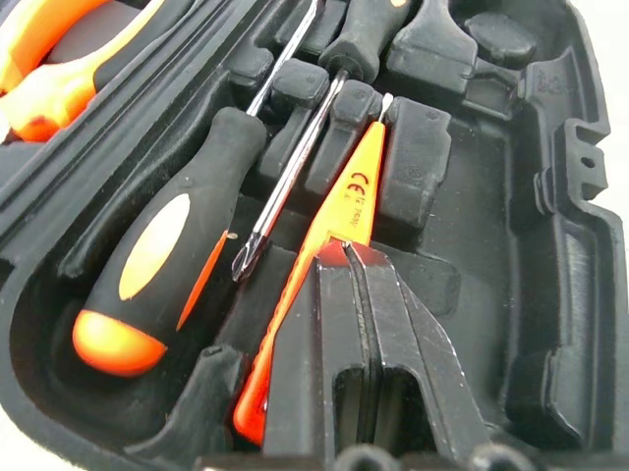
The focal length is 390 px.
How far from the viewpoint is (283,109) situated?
13.5 cm

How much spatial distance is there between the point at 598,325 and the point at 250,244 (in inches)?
3.63

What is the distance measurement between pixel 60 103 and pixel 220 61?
0.052 metres

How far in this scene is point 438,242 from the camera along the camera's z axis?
129mm

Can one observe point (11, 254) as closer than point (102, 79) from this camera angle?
Yes

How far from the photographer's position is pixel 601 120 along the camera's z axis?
139mm

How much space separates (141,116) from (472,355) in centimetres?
11.8

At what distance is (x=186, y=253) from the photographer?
0.310 feet

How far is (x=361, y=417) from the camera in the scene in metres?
0.061

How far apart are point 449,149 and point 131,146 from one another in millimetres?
96

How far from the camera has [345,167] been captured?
12.1 centimetres

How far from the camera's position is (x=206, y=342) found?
99mm

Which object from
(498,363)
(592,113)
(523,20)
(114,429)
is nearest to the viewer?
(114,429)

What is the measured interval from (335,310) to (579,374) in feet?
0.230

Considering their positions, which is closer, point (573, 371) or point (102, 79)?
point (573, 371)

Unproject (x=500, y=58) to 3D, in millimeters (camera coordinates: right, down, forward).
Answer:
(83, -80, 173)

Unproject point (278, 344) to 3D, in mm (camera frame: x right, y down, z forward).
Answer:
(-6, 17, 62)

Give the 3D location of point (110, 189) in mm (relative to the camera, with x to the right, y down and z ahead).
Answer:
(-53, -12, 101)

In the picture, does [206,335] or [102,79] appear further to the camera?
[102,79]

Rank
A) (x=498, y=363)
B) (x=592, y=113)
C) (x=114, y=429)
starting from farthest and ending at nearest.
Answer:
(x=592, y=113), (x=498, y=363), (x=114, y=429)

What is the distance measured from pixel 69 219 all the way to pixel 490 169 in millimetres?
140

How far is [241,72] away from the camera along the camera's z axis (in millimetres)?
136

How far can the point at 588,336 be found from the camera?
98mm
